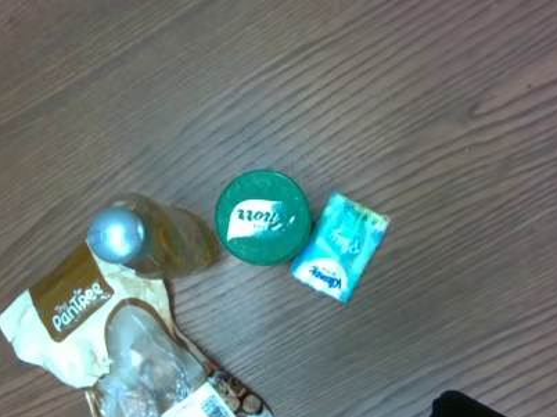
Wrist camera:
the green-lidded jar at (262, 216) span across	64 millimetres.
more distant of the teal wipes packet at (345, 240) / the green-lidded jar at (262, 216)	The teal wipes packet.
